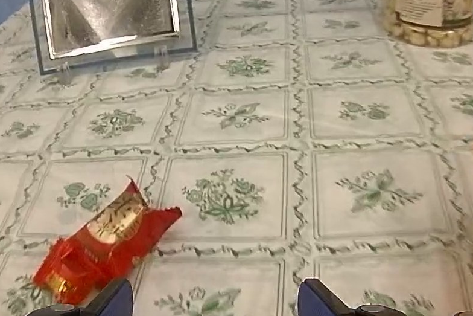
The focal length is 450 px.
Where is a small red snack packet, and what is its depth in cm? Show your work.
Location: (82, 261)
Endpoints: (51, 290), (151, 208)
Span in pixels = √((151 - 51)² + (290 - 208)²) = 129 px
True span ≈ 7.4 cm
Depth = focal length · true span / span in pixels = 450 · 7.4 / 129 = 25.8 cm
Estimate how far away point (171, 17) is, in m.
0.423
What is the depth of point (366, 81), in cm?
36.3
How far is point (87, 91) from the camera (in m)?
0.426
